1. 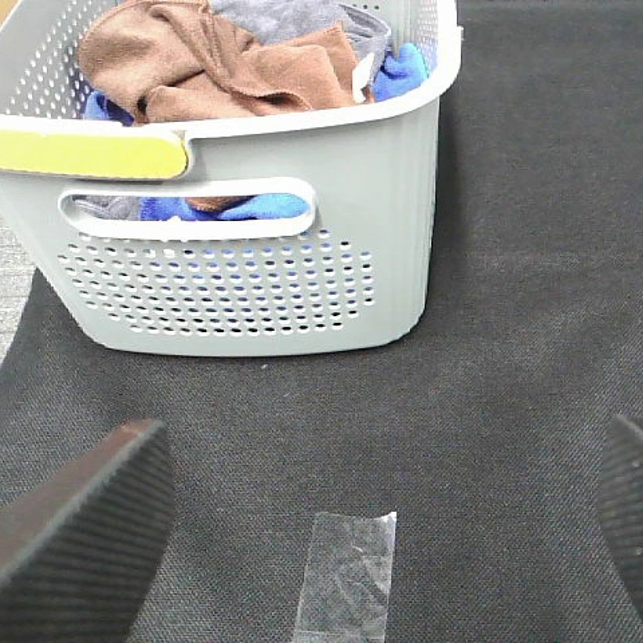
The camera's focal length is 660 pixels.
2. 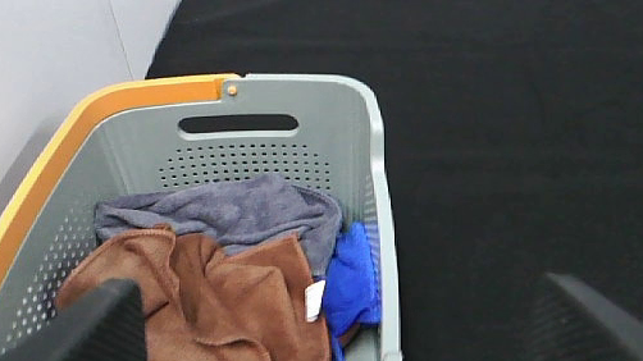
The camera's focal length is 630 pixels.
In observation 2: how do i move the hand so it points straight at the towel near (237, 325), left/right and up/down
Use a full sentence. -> Pointing the fingers straight at the towel near (237, 325) calls for a shift of 7 cm left and 22 cm down.
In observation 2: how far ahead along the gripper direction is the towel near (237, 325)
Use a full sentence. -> The forward offset of the towel near (237, 325) from the gripper's fingertips along the gripper's pointing direction is 30 cm.
